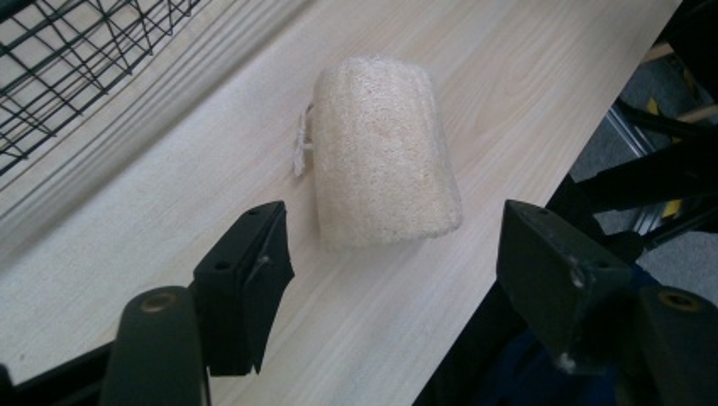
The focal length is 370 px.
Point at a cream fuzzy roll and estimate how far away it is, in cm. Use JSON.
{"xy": [386, 192], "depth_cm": 14.2}
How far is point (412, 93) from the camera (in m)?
0.152
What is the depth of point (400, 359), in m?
0.203
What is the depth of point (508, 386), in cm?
28.0
